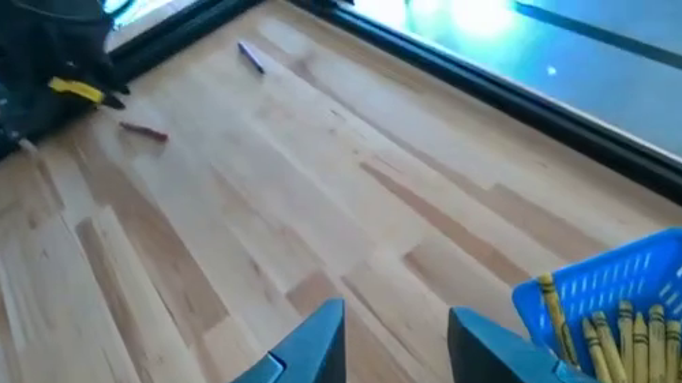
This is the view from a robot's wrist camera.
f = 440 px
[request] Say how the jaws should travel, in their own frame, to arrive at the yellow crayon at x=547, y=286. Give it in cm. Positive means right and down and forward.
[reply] [9.5, 5.8, 13.9]
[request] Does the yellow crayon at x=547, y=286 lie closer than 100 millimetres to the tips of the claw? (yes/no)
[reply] No.
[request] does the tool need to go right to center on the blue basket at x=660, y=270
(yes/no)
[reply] Yes.
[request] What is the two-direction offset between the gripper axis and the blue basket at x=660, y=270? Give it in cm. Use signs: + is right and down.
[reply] [17.7, 5.8]
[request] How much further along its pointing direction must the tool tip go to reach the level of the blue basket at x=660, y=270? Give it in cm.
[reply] 16.3
